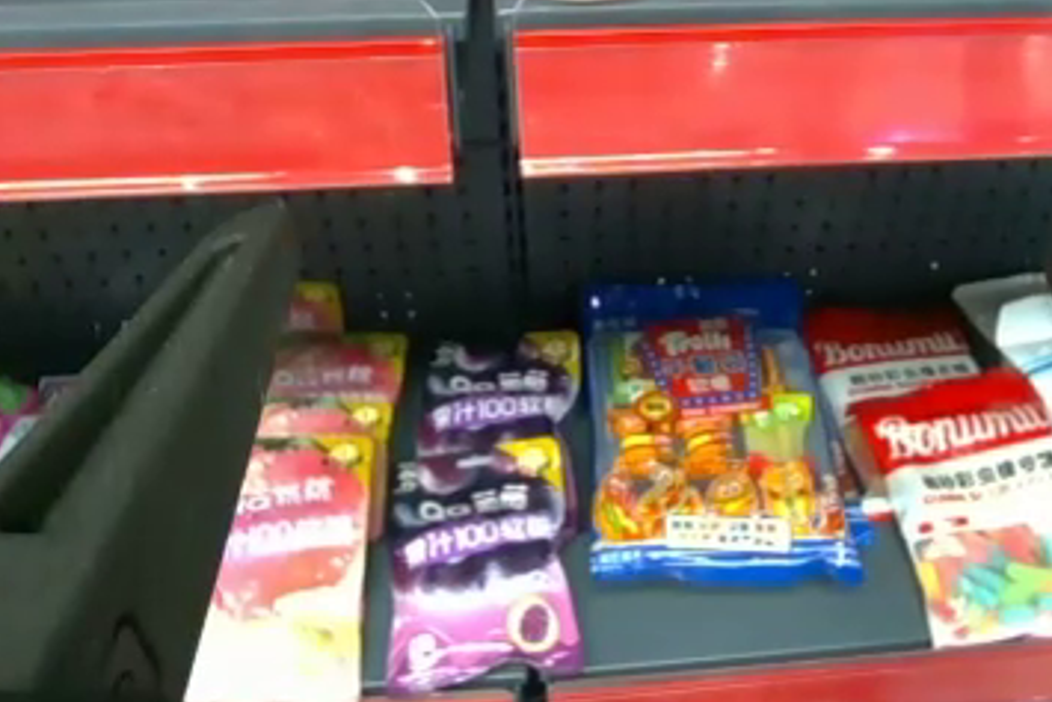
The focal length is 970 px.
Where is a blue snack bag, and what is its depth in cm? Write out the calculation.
Position in the image: (715, 487)
Endpoints: (596, 437), (828, 432)
Size in the image = √((828 - 596)² + (437 - 432)²) = 232 px
True size ≈ 15.2 cm
Depth = focal length · true size / size in the image = 970 · 15.2 / 232 = 63.6 cm
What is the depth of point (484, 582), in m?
0.568
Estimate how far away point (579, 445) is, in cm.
64.8
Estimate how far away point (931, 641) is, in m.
0.566
